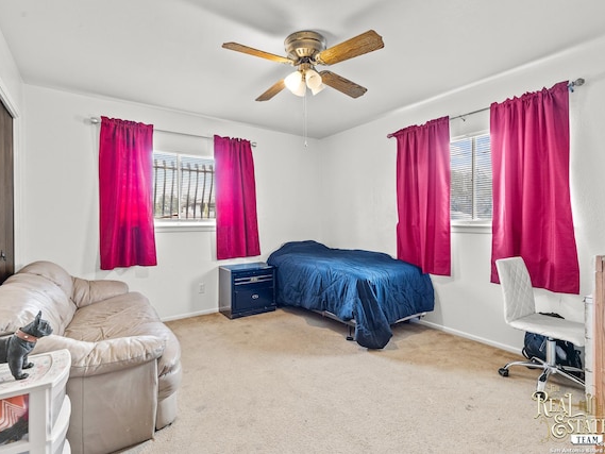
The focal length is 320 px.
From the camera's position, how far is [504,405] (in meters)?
2.08

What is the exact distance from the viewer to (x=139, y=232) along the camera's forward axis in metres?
3.58

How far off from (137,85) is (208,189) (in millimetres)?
1435

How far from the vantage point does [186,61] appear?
269 centimetres

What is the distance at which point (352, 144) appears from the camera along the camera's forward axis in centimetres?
465

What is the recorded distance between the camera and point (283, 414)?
2003 mm

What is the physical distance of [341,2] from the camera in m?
1.98

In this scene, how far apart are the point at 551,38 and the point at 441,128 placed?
113 centimetres

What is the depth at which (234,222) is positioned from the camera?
427 cm

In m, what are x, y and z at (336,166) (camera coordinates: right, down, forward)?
(0.52, -0.94, 4.94)

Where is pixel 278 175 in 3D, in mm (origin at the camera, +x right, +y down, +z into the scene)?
(-372, -771, 4814)

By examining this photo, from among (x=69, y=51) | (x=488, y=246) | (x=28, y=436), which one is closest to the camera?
(x=28, y=436)

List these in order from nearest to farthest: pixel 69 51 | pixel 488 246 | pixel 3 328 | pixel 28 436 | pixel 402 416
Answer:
pixel 28 436 → pixel 3 328 → pixel 402 416 → pixel 69 51 → pixel 488 246

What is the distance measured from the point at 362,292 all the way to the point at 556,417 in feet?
5.11

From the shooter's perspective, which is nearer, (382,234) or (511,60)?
(511,60)

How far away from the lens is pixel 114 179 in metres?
3.45

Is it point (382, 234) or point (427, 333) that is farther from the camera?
point (382, 234)

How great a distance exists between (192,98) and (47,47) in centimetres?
130

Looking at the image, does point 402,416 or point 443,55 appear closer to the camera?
point 402,416

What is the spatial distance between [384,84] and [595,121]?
172 centimetres

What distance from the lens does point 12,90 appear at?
2.61 metres

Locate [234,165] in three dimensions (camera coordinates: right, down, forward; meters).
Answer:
(-0.91, -0.83, 4.26)

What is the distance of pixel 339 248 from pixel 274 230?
3.41 ft
